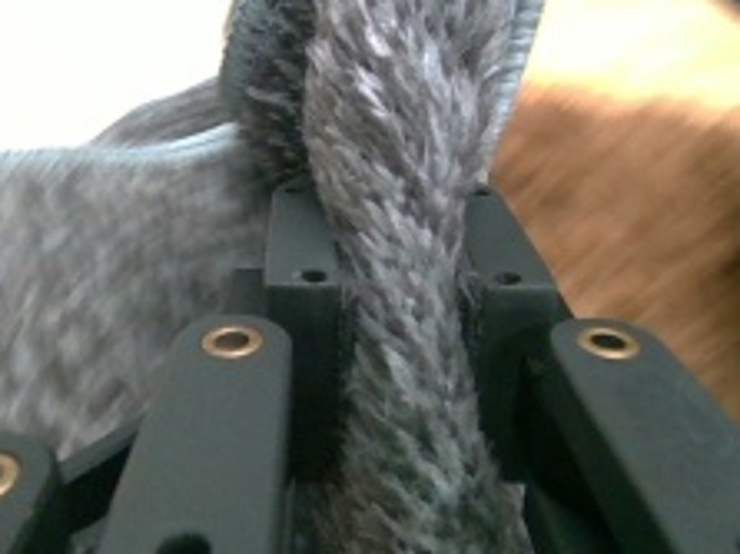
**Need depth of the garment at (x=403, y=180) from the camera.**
9cm

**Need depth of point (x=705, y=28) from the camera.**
51cm

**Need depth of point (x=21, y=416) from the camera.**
10cm

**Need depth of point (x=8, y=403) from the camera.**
10cm

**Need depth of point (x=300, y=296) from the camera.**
8cm

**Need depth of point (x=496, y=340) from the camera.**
8cm

